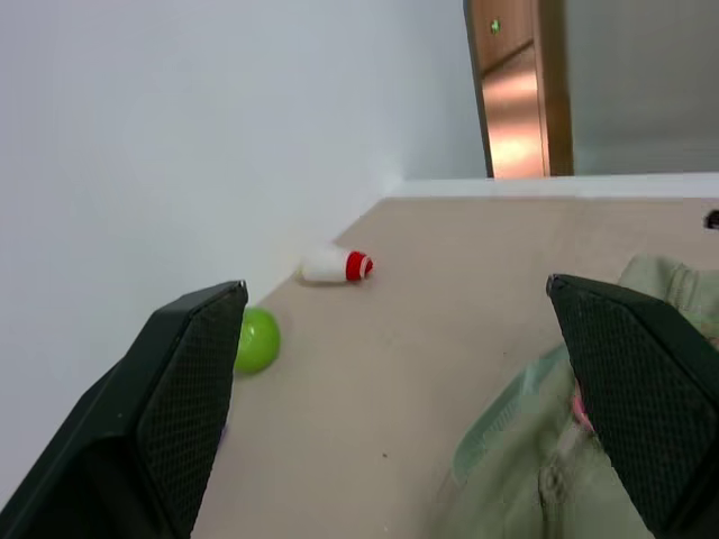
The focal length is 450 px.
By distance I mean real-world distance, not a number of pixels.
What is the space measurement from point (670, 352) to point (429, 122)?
104.0 cm

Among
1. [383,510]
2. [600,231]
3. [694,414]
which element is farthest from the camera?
[600,231]

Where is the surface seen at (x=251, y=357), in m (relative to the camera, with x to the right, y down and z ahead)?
(-0.123, 0.100, 0.501)

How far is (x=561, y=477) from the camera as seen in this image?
0.655ft

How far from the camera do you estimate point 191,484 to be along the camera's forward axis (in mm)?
72

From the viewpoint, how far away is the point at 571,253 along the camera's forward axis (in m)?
0.562

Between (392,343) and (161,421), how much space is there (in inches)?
17.75

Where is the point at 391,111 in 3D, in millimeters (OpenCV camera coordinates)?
(62, -321, 908)

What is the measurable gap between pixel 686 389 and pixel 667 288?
22.8 cm

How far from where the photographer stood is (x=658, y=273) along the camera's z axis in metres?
0.259

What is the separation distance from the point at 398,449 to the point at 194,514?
0.333 m

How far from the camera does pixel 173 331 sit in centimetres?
7.2

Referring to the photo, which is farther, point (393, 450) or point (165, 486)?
point (393, 450)

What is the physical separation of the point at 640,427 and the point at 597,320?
0.068ft

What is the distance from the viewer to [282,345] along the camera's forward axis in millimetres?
560

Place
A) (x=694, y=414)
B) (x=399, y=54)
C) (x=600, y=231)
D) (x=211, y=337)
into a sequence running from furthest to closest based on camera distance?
(x=399, y=54), (x=600, y=231), (x=211, y=337), (x=694, y=414)

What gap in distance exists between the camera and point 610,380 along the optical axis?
3.17 inches

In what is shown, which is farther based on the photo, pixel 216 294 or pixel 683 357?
pixel 216 294

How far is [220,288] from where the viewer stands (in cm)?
9.8

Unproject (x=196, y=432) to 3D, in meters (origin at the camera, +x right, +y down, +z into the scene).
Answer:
(-0.027, 0.027, 0.073)

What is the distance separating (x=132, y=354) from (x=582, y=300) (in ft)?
0.274

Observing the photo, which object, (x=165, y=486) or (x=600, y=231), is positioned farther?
(x=600, y=231)

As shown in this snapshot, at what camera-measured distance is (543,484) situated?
20.2 centimetres
